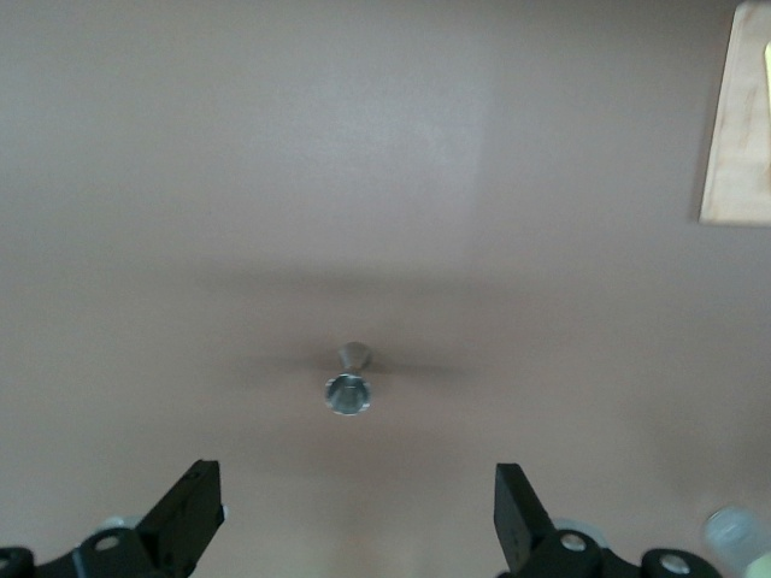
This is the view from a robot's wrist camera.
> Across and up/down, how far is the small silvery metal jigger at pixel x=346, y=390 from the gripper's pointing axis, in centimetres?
3.7 centimetres to the left and 7.2 centimetres down
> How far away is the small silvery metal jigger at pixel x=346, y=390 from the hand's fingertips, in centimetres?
34.4 centimetres
